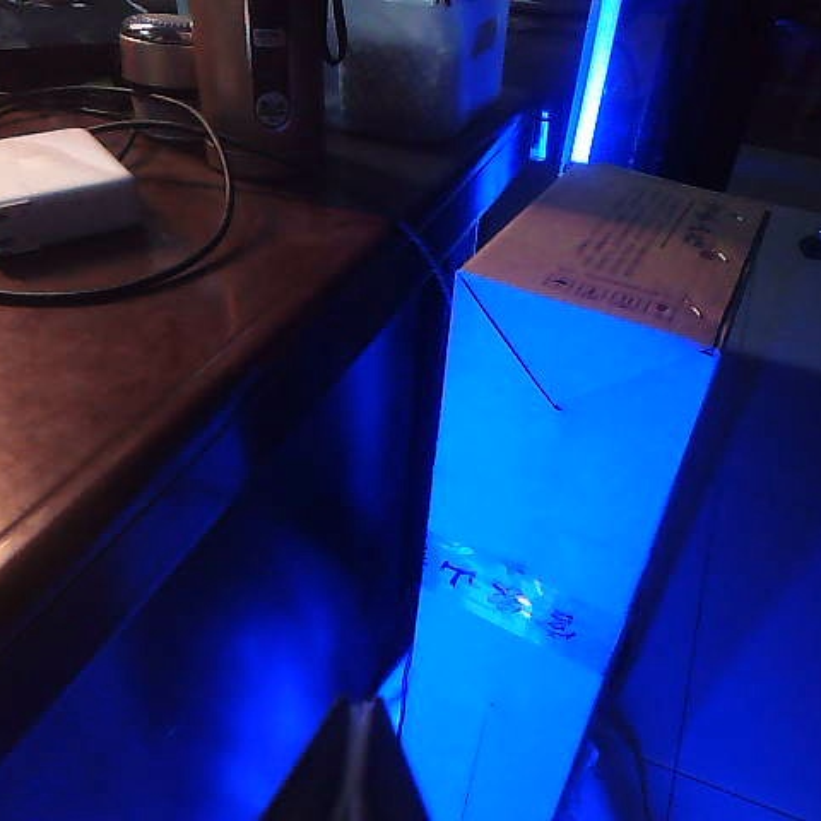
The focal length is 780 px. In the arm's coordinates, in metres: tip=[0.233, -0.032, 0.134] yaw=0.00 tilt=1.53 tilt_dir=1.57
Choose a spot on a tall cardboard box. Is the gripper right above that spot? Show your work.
Tall cardboard box: pixel (567, 495)
Spot straight below the gripper: below the image
Offset right in the image ≈ 0.075 m
Offset up in the image ≈ 0.224 m
Image right, in the arm's axes = (cos(yaw), sin(yaw)) = (cos(0.00), sin(0.00)) = (1.000, 0.000)
Image up, in the arm's axes = (-sin(yaw), cos(yaw)) = (0.000, 1.000)
Move = offset right × image right + offset up × image up = 0.075 × (1.000, 0.000) + 0.224 × (0.000, 1.000) = (0.075, 0.224) m
Goal = tip + move = (0.233, -0.032) + (0.075, 0.224) = (0.308, 0.192) m
Length of the move = √(0.075² + 0.224²) = 0.236 m
Lined up (within 0.02 m)? 0.236 ≥ 0.02, so no
